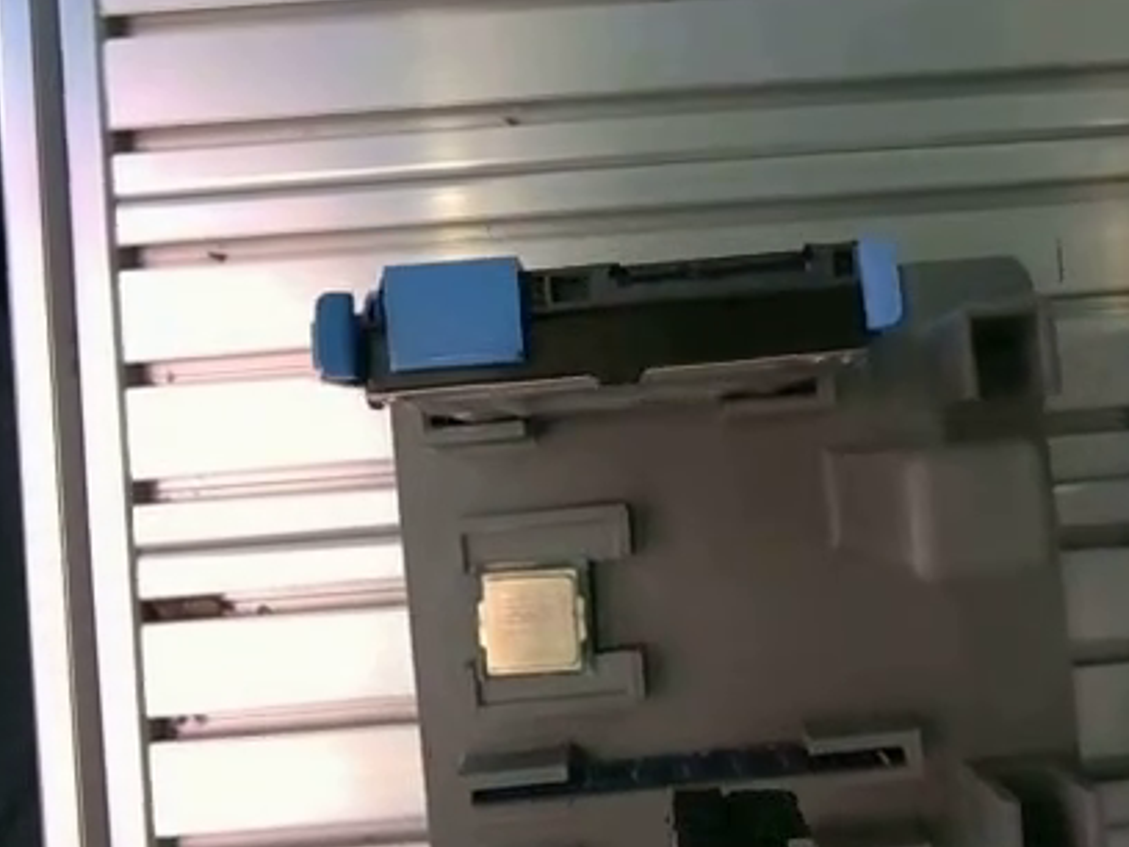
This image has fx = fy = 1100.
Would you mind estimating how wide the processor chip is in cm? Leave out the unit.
3.3
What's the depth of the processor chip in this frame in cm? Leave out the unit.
35.0
